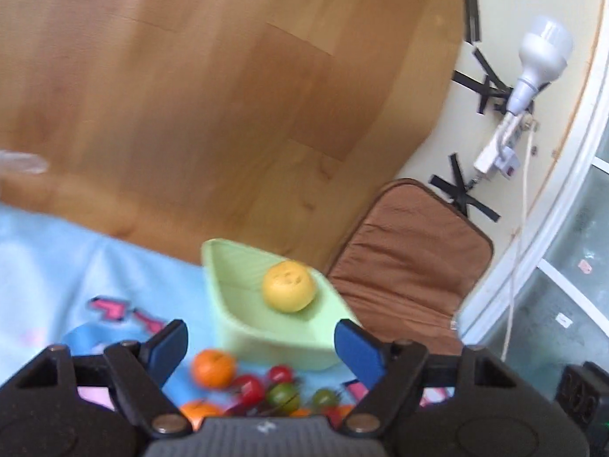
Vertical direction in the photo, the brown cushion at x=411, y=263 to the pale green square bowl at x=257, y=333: down.
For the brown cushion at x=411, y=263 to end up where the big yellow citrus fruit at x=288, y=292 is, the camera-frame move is 22.7 cm to the left, 2.6 cm down and 14.9 cm back.
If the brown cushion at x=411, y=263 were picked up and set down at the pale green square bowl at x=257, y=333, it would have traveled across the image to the left.
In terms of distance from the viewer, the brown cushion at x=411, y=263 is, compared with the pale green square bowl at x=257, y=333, farther.
